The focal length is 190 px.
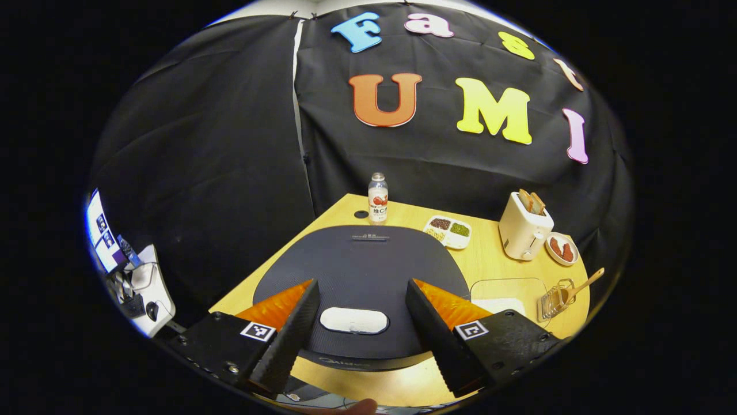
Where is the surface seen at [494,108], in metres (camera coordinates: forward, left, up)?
(0.471, -0.495, 0.441)

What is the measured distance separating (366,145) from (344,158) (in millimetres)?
120

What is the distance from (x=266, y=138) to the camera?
721mm

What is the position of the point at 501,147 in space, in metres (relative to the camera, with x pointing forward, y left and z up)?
(0.529, -0.520, 0.270)

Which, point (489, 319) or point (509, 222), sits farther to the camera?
point (509, 222)

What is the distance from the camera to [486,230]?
513 millimetres

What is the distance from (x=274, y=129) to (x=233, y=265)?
0.80 m

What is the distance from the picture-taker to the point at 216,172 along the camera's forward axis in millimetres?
576

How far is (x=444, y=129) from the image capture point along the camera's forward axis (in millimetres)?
596

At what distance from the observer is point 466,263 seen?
406 mm

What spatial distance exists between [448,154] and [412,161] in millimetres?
149

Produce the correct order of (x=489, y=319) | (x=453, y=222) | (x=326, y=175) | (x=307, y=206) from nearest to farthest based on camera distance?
(x=489, y=319) → (x=453, y=222) → (x=326, y=175) → (x=307, y=206)

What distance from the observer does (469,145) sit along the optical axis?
1.912ft

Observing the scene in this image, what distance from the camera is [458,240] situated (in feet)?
1.58

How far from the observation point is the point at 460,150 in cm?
60.4

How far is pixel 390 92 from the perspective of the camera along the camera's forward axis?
0.61 meters

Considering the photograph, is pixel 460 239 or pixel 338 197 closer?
pixel 460 239

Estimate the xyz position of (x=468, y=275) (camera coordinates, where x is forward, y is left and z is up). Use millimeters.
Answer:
(367, -247, -180)

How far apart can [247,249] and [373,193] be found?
0.75 m

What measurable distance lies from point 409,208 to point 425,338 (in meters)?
0.61

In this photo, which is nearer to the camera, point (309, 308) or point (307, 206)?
point (309, 308)

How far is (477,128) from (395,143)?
338 mm

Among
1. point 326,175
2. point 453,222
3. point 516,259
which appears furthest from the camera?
point 326,175
